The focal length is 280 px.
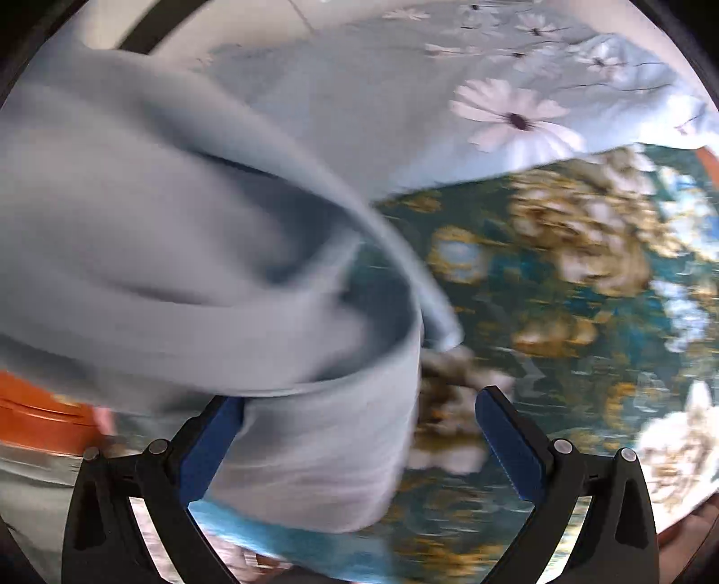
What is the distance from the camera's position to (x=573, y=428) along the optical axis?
0.713 ft

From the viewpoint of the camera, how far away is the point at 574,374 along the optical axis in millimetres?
235

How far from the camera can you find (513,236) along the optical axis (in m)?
0.31

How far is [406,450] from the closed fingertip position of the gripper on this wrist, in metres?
0.21

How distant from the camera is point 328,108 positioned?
0.47 meters

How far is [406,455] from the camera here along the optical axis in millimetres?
289

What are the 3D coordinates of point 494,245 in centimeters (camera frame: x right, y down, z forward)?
(17.1, -8.0, 31.4)

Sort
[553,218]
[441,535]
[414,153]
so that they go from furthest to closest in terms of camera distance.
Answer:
[414,153], [553,218], [441,535]

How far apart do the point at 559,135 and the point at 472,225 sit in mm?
211

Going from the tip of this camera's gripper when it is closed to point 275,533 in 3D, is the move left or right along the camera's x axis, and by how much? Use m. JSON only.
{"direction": "left", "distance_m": 0.132}

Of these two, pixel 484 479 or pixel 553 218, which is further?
pixel 553 218

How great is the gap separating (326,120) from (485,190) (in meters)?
0.34

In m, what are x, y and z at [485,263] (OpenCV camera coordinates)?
(0.157, -0.056, 0.314)

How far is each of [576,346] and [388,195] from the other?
0.33 metres

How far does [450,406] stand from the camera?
286 mm

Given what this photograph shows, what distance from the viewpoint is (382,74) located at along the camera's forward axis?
0.45m

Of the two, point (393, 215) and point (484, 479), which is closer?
point (484, 479)

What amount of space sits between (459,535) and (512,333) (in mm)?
255

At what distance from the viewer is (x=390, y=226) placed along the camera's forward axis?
0.38 metres

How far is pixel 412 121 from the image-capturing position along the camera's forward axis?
36.1 cm

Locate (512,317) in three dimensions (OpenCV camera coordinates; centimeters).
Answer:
(17.6, 1.1, 28.4)

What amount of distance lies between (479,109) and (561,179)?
16.2 centimetres

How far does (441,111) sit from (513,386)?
0.40 meters

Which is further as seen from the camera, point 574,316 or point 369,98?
point 369,98

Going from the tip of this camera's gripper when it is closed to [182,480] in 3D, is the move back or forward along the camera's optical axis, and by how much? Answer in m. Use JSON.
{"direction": "back", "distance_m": 0.076}

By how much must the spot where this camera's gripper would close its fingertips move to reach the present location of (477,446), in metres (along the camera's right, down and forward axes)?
(0.131, 0.118, 0.132)

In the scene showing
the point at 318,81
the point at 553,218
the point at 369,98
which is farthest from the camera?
the point at 318,81
